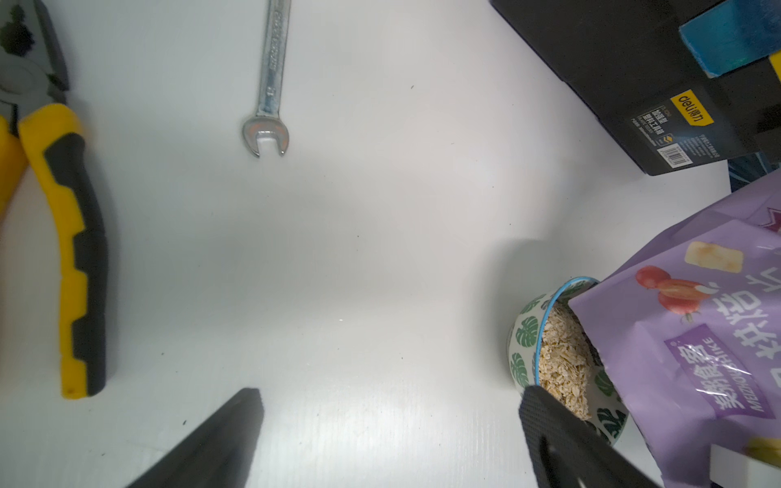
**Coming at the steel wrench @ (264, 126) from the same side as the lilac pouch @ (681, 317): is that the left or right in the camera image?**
Right.

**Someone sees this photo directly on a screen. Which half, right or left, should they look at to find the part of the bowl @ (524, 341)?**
Right.

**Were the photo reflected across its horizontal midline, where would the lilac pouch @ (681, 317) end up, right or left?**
Right.

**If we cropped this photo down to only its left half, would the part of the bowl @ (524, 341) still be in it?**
No.

